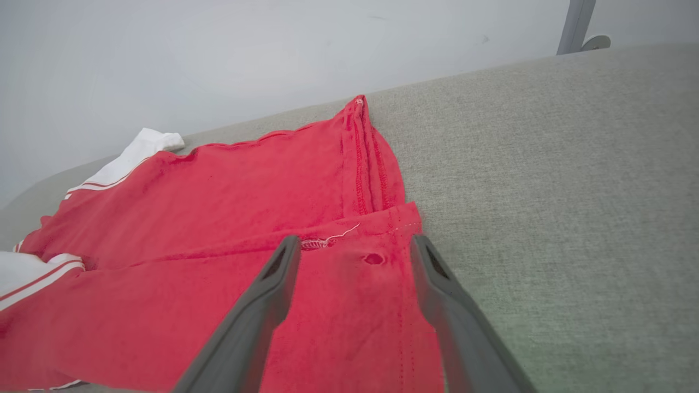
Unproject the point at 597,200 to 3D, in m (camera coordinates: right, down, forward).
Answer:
(0.149, 0.004, 0.158)

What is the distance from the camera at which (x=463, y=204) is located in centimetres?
18.0

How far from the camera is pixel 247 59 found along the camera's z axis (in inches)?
17.36

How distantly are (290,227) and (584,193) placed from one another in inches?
7.60

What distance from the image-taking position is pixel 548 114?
0.21m

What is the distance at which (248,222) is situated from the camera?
0.717 feet

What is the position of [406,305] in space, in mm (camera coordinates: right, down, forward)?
(30, 58, 140)

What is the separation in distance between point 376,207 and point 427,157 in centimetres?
6.3

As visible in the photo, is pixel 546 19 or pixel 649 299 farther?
pixel 546 19

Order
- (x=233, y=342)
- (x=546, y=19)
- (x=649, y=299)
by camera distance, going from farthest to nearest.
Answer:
(x=546, y=19)
(x=649, y=299)
(x=233, y=342)

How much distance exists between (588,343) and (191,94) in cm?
61.1

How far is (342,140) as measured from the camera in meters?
0.24

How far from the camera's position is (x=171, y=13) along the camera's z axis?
38.8cm

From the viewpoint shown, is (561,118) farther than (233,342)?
Yes

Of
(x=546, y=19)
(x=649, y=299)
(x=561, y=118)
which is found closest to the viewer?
(x=649, y=299)

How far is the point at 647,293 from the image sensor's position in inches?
4.92

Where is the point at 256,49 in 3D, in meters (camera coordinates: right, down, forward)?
(-0.149, -0.232, 0.427)

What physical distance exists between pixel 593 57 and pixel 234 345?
0.35 metres

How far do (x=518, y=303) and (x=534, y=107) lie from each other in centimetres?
16.4

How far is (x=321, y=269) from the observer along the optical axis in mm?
163

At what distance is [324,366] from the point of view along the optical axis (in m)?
0.14

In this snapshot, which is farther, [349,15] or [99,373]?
[349,15]

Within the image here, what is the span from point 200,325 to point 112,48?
20.40 inches
